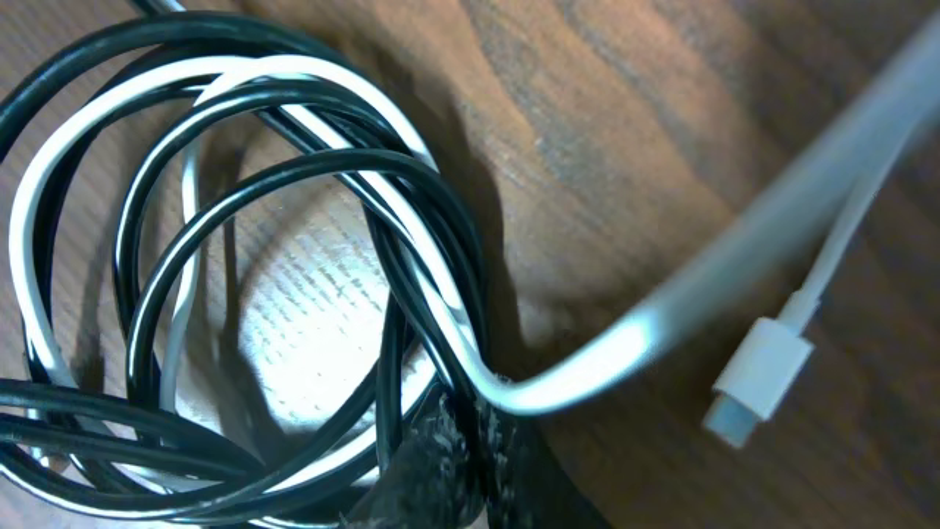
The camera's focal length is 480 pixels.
Q1. To grab the white plug at (757, 375), do I steer left or right?
A1. Right.

Q2. In the wrist camera, up or down from the end effector centerline, how far is the white plug at (757, 375)?
A2. Up by 0.017 m.

